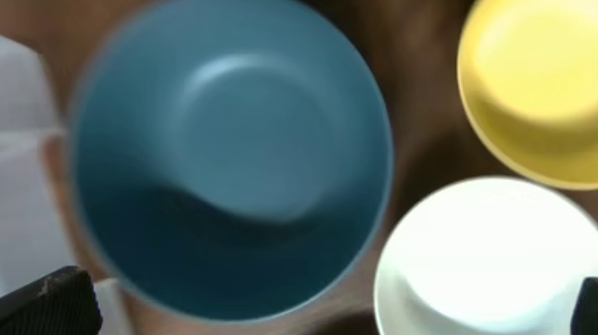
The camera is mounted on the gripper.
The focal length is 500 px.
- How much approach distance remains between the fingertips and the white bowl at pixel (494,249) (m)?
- 0.162 m
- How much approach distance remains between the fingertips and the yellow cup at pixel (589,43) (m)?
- 0.207 m
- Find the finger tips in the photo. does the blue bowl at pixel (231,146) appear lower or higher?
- higher
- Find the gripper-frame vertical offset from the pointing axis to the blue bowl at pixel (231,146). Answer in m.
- down 0.067 m
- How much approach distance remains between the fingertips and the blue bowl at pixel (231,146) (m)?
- 0.209 m
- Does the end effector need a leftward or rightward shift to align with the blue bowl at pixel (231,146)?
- left
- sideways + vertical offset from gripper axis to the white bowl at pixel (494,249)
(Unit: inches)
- right 3.7 in, down 4.3 in
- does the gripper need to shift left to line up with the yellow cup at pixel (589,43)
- nope
